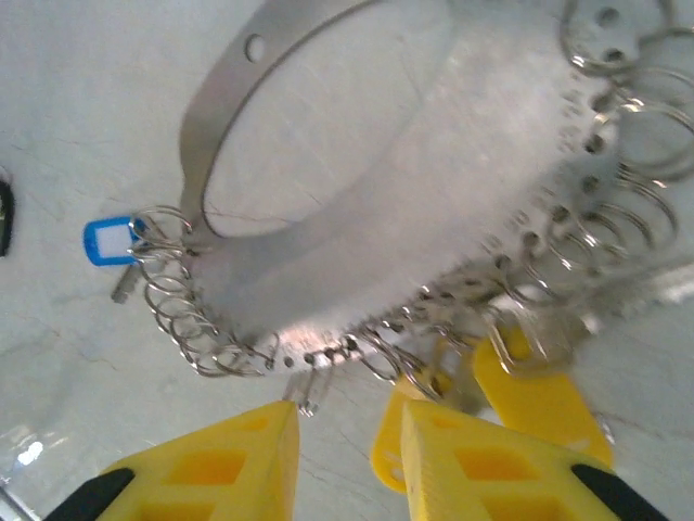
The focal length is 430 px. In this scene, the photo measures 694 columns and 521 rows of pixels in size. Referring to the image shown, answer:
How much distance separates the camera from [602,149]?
0.10 m

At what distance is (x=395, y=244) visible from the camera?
0.14 metres

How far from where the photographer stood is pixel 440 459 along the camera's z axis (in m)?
0.07

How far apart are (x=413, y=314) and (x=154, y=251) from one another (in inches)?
4.75

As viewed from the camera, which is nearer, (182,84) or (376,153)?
(376,153)

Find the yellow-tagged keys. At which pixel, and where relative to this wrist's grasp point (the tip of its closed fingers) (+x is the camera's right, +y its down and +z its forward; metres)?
(538, 396), offset (0.051, 0.001, 0.021)

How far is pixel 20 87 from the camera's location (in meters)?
0.22

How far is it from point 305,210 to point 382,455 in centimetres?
8.7

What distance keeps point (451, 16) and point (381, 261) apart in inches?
2.88

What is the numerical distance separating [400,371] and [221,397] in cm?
8.8

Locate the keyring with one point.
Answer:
(455, 195)

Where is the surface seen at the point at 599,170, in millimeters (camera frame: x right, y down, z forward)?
(65, -23, 106)

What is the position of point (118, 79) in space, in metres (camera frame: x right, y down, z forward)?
(-0.097, -0.079, 0.183)

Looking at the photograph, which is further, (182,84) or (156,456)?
(182,84)

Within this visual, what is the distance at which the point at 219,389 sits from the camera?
0.607ft

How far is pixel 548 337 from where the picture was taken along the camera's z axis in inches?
4.61

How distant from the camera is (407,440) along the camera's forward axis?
8.5 centimetres

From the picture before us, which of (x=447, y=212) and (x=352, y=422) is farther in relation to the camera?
(x=352, y=422)

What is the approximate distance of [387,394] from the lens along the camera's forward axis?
14.6 cm
